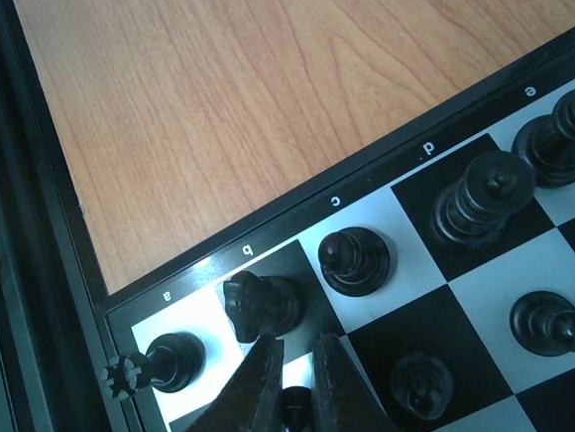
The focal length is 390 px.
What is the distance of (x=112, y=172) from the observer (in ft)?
0.54

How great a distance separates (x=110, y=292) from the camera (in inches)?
6.05

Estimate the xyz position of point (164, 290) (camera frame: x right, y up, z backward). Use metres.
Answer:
(-0.041, -0.025, -0.129)

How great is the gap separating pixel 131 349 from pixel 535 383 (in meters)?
0.12

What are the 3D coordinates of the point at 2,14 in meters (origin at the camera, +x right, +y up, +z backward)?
(-0.162, 0.115, -0.225)

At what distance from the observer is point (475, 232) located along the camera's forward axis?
96mm

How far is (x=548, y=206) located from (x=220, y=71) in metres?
0.13

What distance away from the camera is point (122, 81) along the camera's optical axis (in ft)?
0.57

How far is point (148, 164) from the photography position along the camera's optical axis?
16.0 centimetres

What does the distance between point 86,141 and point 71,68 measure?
0.04 metres

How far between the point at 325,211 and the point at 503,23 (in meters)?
0.09

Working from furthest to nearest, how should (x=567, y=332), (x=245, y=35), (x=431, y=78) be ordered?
(x=245, y=35) > (x=431, y=78) > (x=567, y=332)

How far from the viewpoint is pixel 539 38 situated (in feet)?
0.41

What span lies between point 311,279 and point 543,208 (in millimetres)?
66

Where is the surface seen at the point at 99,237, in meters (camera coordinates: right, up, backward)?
(-0.077, -0.009, -0.160)

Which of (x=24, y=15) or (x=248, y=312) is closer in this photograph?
(x=248, y=312)

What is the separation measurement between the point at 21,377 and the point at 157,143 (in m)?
0.11

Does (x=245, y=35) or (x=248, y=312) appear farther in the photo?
(x=245, y=35)

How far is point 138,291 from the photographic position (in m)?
0.13

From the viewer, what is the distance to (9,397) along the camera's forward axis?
0.16m

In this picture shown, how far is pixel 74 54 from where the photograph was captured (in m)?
0.18

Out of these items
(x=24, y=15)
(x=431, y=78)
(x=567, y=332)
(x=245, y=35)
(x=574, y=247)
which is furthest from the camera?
(x=24, y=15)

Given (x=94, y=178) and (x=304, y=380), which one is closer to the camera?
(x=304, y=380)
